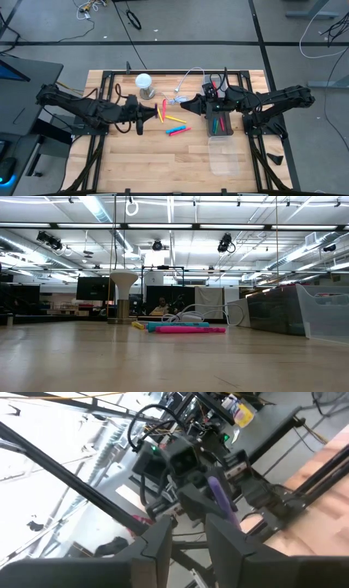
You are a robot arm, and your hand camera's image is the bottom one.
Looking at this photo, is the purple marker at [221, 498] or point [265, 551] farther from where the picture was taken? The purple marker at [221, 498] is deeper.
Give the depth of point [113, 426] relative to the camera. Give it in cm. Close to 451.3 centimetres.
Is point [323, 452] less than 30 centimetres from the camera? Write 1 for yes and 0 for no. 0
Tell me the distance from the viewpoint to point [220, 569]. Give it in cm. It's roughly 8.3 centimetres from the lens.
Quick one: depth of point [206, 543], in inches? About 24.8 inches.
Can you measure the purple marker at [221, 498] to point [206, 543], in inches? Straight line: 18.3 inches.
